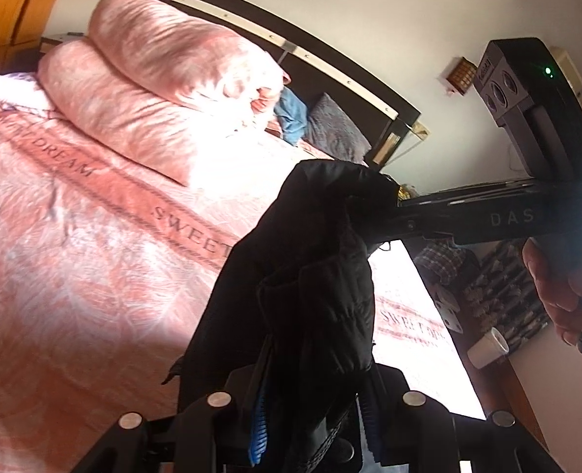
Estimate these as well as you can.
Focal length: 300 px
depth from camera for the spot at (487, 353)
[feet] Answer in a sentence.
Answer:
The depth is 5.6 ft.
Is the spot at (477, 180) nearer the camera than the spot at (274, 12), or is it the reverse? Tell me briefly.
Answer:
Going with the spot at (274, 12).
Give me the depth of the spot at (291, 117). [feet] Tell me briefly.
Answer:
Around 4.9 ft.
